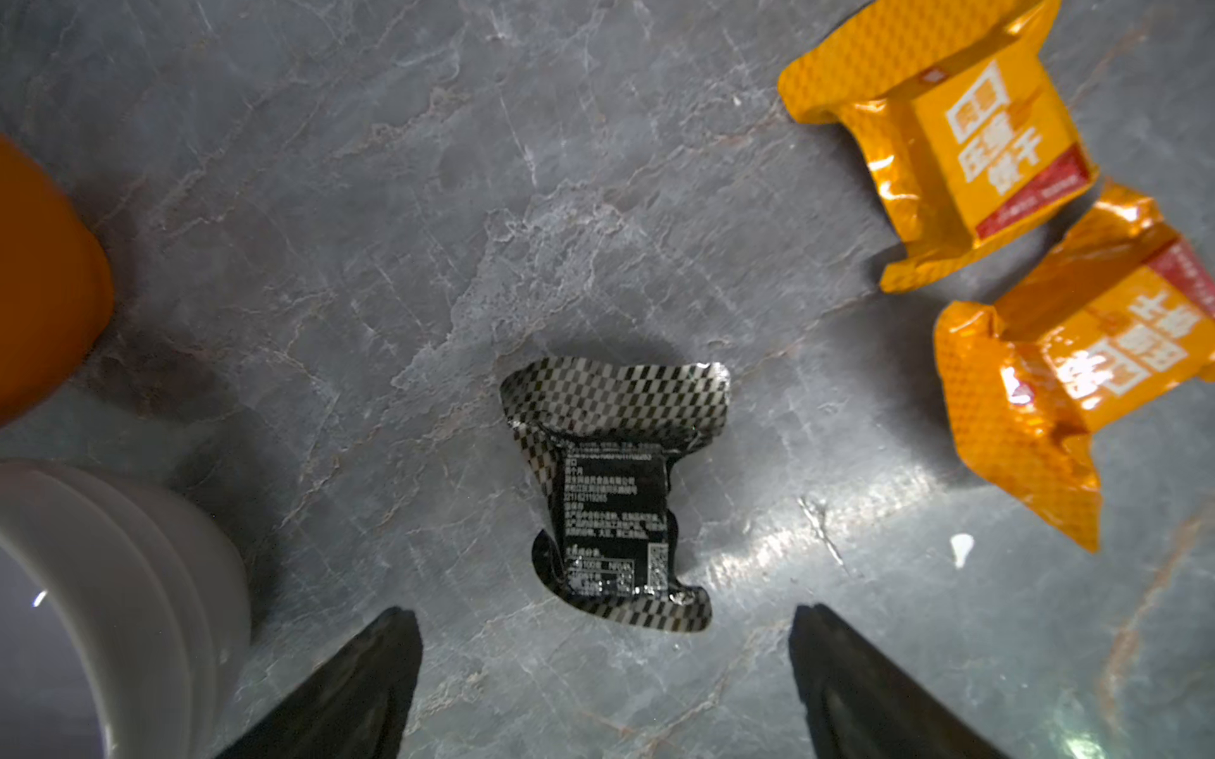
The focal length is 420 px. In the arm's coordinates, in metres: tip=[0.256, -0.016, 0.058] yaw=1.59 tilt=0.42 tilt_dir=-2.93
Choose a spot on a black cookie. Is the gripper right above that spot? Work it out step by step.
Black cookie: at (615, 501)
Where the gripper would land: (613, 552)
Gap right in the image ≈ 0.001 m
Gap up in the image ≈ 0.015 m
Image right, in the arm's axes = (cos(yaw), sin(yaw)) = (cos(1.59), sin(1.59)) = (-0.019, 1.000)
Image up, in the arm's axes = (-sin(yaw), cos(yaw)) = (-1.000, -0.019)
Move = gap right × image right + gap up × image up = 0.001 × (-0.019, 1.000) + 0.015 × (-1.000, -0.019) = (-0.015, 0.001) m
New position = tip + move = (0.256, -0.016) + (-0.015, 0.001) = (0.241, -0.015) m
Length of the move = √((-0.015)² + 0.001²) = 0.015 m
Lined up (within 0.02 m)? 0.015 < 0.02, so yes
